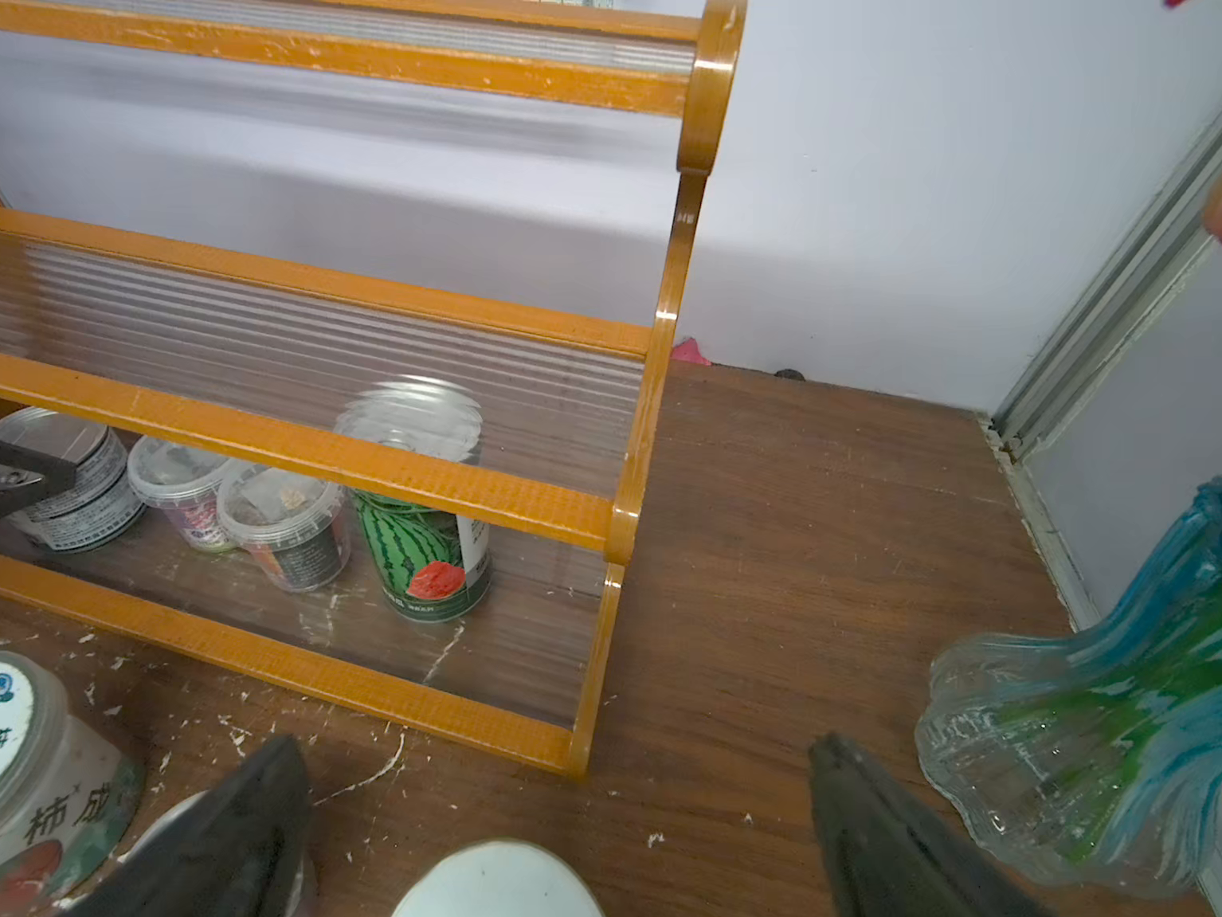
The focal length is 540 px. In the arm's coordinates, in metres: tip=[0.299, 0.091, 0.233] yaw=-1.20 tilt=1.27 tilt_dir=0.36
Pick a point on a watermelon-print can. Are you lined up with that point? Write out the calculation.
Watermelon-print can: at (429, 549)
Where the gripper would land, going straight down: (538, 909)
Gap right in the picture ≈ -0.063 m
Gap up in the picture ≈ 0.146 m
Picture right, in the arm's axes = (cos(yaw), sin(yaw)) = (cos(-1.20), sin(-1.20)) = (0.362, -0.932)
Picture up, in the arm's axes = (-sin(yaw), cos(yaw)) = (0.932, 0.362)
Move = gap right * picture right + gap up * picture up = -0.063 * (0.362, -0.932) + 0.146 * (0.932, 0.362) = (0.113, 0.112) m
Goal = tip + move = (0.299, 0.091) + (0.113, 0.112) = (0.412, 0.203) m
Length of the move = sqrt(0.113^2 + 0.112^2) = 0.159 m
Lined up (within 0.02 m)? 0.159 >= 0.02, so no
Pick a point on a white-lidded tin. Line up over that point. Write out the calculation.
White-lidded tin: at (79, 519)
Where the gripper would land, going straight down: (538, 909)
Gap right in the picture ≈ -0.306 m
Gap up in the picture ≈ 0.193 m
Picture right, in the arm's axes = (cos(yaw), sin(yaw)) = (cos(-1.20), sin(-1.20)) = (0.362, -0.932)
Picture up, in the arm's axes = (-sin(yaw), cos(yaw)) = (0.932, 0.362)
Move = gap right * picture right + gap up * picture up = -0.306 * (0.362, -0.932) + 0.193 * (0.932, 0.362) = (0.069, 0.355) m
Goal = tip + move = (0.299, 0.091) + (0.069, 0.355) = (0.368, 0.446) m
Length of the move = sqrt(0.069^2 + 0.355^2) = 0.362 m
Lined up before moving (within 0.02 m)? 0.362 >= 0.02, so no
